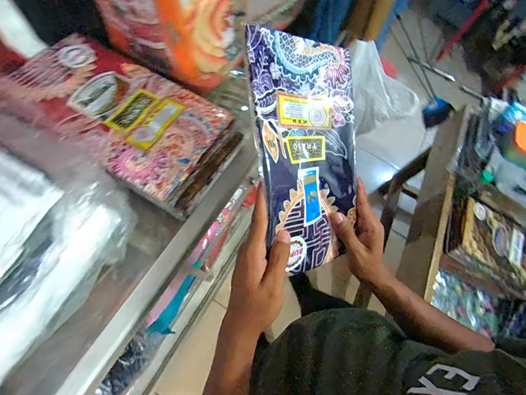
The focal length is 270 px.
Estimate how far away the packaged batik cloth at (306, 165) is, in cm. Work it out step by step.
Edges: (289, 33), (305, 272)
True size ≈ 31.2 cm
Apparent size = √((305 − 289)² + (272 − 33)²) = 240 px
Depth = focal length × true size ÷ apparent size = 270 × 31.2 ÷ 240 = 35.1 cm
